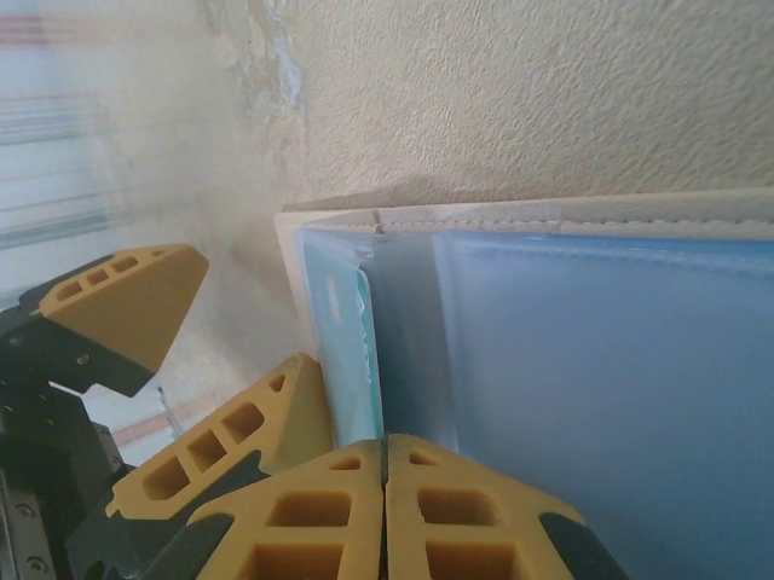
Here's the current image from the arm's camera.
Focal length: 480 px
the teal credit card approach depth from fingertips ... 1.1 inches.
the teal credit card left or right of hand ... Left.
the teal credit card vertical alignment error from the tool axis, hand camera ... Up 1.0 inches.
